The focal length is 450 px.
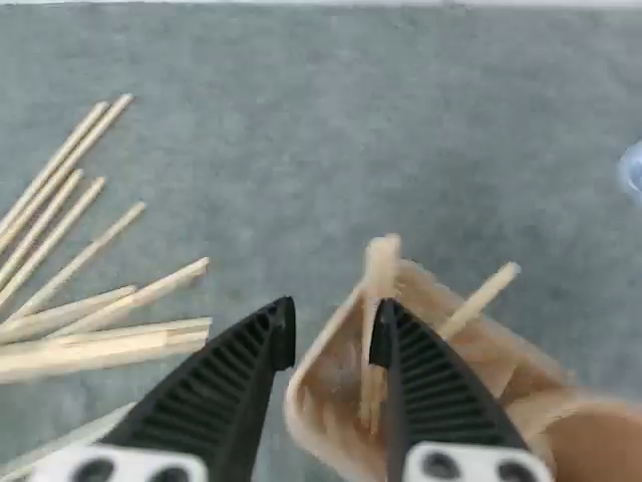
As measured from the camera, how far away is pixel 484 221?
355 mm

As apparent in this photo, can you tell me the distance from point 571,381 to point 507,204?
137 millimetres

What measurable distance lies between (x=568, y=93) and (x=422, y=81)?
0.406 feet

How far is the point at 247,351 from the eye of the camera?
11.0 cm

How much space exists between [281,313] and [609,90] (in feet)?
1.31

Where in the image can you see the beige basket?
(482, 341)

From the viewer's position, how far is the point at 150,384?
0.32 metres

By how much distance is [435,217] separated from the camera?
1.163ft

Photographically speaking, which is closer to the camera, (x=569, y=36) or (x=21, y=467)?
(x=21, y=467)

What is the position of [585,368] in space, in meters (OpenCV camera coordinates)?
(0.194, 0.094, 0.330)

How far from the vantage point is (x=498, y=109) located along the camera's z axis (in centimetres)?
38.0

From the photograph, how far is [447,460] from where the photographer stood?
0.07 metres

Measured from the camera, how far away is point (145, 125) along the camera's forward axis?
14.45 inches

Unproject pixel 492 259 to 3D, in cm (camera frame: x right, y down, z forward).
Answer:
(13.4, 1.6, 34.8)

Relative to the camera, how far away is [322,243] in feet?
1.13

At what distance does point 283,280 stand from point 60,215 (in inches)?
6.93

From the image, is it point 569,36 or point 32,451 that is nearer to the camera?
point 32,451
